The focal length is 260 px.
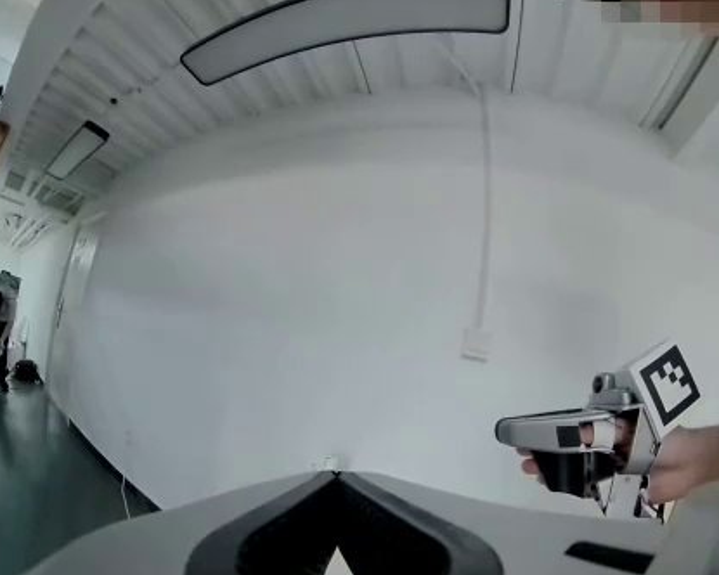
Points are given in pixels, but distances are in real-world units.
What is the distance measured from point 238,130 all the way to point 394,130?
1.06m

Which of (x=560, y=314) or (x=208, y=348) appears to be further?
(x=208, y=348)

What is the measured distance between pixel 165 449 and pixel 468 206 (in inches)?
74.90

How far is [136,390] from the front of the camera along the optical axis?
120.6cm

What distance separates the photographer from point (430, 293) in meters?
0.94

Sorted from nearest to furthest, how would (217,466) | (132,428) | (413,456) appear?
(413,456)
(217,466)
(132,428)

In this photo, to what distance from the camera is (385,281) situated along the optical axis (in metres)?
1.00

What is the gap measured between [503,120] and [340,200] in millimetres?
852

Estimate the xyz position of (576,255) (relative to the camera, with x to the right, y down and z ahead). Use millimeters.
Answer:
(801, -153, 844)

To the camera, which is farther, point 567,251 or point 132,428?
point 132,428

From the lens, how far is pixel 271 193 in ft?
4.26

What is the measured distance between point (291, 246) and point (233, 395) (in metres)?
0.72

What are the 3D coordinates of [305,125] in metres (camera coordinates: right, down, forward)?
(-0.284, -0.919, 1.391)

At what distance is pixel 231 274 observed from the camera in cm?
121.3

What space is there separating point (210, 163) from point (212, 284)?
35.55 inches

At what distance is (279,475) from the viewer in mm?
854

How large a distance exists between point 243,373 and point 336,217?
0.80m

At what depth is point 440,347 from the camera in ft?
2.86

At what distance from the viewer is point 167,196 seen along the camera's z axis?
1.62m

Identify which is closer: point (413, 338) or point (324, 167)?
point (413, 338)

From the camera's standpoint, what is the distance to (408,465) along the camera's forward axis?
764 mm

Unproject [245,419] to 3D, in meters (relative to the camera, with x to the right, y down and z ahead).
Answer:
(-0.498, 0.561, 0.967)

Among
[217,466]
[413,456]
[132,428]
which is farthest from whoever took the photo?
[132,428]
